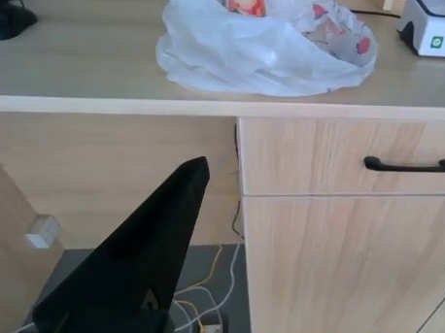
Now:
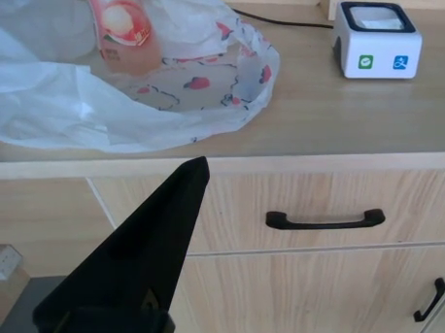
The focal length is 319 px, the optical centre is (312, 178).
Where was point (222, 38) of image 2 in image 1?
[315, 18]
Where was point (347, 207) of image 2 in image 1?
[427, 155]
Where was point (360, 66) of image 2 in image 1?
[432, 45]
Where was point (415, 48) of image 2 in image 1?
out of view
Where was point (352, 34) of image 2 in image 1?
[428, 18]
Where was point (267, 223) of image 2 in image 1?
[364, 165]
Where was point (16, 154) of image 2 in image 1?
[189, 96]
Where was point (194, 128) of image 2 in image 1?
[333, 80]
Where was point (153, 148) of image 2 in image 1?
[301, 93]
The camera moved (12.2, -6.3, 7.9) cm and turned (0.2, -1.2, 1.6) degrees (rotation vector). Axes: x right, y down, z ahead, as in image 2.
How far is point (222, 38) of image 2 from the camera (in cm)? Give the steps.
Same point in image 1: (315, 18)
Lens distortion: small
Without the rotation = (315, 18) rotated by (-0.2, 1.2, -1.6) degrees = (317, 19)
Disparity in x = 317 - 222 = 95 px
Pixels from centre = 317 - 312 = 5 px
Depth = (focal length * move right - pixels from centre * move ahead) / disparity = (319 * 12.2 - 5 * 7.9) / 95 = (3891.8 - 39.5) / 95 = 3852.3 / 95 = 40.6 cm
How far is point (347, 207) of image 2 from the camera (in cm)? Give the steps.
Same point in image 1: (427, 155)
Lens distortion: small
Without the rotation = (427, 155) rotated by (-0.2, 1.2, -1.6) degrees = (434, 153)
Disparity in x = 434 - 347 = 87 px
Pixels from centre = 434 - 312 = 122 px
Depth = (focal length * move right - pixels from centre * move ahead) / disparity = (319 * 12.2 - 122 * 7.9) / 87 = (3891.8 - 963.8) / 87 = 2928 / 87 = 33.7 cm
